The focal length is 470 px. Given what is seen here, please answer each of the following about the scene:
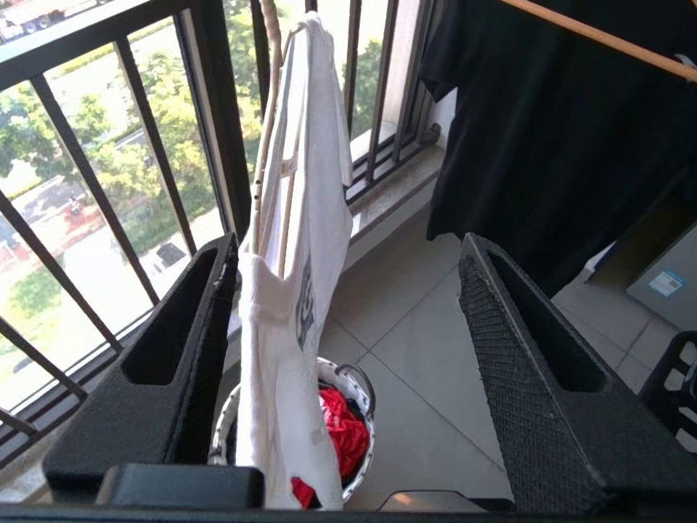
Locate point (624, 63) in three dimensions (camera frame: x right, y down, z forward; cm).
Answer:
(36.7, -26.3, 66.0)

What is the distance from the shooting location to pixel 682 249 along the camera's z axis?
55.93 inches

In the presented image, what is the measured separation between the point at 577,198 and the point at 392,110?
66.9 cm

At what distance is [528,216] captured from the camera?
35.75 inches

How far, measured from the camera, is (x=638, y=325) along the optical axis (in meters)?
1.613

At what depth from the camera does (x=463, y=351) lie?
1.473 meters

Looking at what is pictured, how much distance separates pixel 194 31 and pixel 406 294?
1.033 meters

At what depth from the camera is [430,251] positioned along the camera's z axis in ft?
5.302

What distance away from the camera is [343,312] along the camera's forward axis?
4.753ft

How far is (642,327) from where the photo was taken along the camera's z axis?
1.613m

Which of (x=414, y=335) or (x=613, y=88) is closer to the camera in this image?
(x=613, y=88)

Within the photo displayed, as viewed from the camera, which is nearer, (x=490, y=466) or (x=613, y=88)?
(x=613, y=88)

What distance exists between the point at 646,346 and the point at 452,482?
0.807m

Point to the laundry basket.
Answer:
(361, 385)

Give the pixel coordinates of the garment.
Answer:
(286, 348)

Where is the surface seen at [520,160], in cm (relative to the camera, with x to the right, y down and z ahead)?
(29.1, -16.8, 82.3)

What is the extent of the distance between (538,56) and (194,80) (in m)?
0.525

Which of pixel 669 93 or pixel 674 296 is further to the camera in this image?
pixel 674 296

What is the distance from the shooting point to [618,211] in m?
0.817
